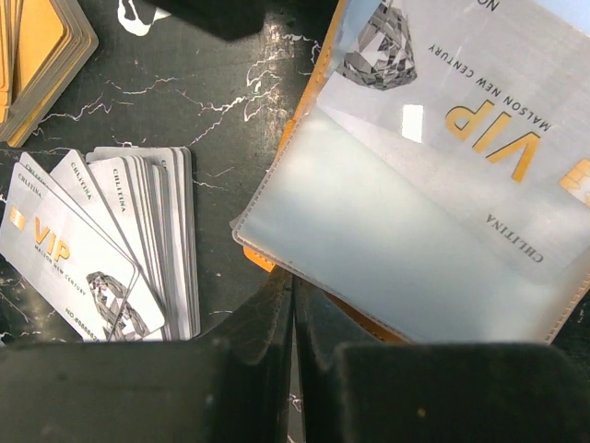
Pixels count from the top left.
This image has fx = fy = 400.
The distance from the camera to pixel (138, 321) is 0.172 metres.
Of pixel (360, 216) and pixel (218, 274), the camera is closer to pixel (360, 216).
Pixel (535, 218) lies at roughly 0.104 metres from the camera.
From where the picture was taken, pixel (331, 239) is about 0.124 metres away.
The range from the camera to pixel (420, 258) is 0.117 metres.
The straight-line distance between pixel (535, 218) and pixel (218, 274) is 0.121 metres.
